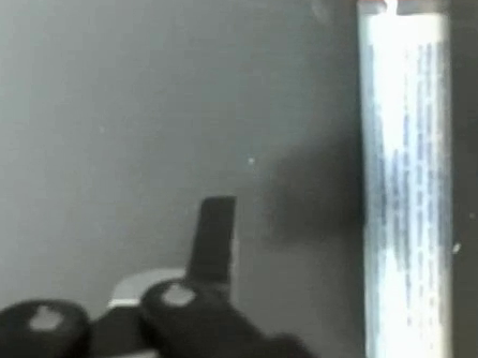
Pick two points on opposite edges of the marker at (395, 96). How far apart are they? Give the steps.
Actual size ≈ 1.8 cm
Endpoints: (360, 97), (450, 96)
Size in the image = √((450 − 360)² + (97 − 96)²) = 90 px
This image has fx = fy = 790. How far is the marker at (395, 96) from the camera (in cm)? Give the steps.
Distance = focal length × actual size / size in the image = 790 × 1.8 / 90 = 15.8 cm
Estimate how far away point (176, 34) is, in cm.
16.8
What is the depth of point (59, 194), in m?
0.179
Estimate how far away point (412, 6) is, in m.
0.148
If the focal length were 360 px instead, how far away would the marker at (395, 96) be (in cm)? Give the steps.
Distance = focal length × actual size / size in the image = 360 × 1.8 / 90 = 7.2 cm
